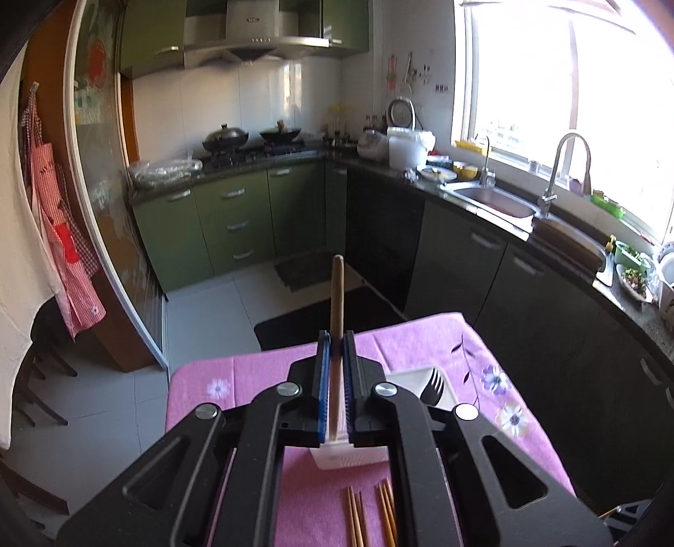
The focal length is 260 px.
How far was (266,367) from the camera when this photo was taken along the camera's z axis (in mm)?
420

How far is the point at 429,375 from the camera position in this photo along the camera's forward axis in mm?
237

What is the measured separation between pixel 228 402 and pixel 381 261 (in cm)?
121.0

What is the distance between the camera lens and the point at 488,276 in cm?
82.4

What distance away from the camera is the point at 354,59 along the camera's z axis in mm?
1571

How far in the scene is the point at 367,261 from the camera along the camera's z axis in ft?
5.237

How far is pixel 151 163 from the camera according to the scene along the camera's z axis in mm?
1173

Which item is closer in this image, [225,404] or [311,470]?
[311,470]

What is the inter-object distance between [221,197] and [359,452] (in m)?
1.550

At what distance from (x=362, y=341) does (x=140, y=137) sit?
2.024 metres

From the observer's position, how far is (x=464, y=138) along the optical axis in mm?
1296

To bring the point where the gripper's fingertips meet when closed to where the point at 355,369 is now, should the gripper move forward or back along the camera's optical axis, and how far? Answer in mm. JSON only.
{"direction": "back", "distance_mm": 39}

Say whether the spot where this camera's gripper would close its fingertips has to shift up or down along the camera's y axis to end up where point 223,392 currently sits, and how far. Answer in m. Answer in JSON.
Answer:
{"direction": "down", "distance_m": 0.159}

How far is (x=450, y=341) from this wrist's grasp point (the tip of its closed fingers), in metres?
0.409

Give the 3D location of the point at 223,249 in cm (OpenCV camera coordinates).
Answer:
(-74.2, -17.9, 162.2)

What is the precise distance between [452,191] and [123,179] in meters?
1.780

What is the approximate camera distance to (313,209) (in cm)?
180.2

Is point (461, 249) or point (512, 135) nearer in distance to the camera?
point (461, 249)

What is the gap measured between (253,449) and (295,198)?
1746mm

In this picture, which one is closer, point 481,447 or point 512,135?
point 481,447

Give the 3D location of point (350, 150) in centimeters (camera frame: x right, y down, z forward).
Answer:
(11.1, -86.5, 164.3)

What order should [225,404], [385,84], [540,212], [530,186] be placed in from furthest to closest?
1. [385,84]
2. [530,186]
3. [540,212]
4. [225,404]

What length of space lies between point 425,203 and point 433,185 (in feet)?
0.365

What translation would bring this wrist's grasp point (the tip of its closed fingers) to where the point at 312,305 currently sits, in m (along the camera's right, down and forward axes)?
(-0.133, 0.146, 1.465)

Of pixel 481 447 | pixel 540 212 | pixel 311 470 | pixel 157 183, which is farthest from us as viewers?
pixel 157 183

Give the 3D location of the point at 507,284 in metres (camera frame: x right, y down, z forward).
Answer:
(0.602, 0.029, 0.754)

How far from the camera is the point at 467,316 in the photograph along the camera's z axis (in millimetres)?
974
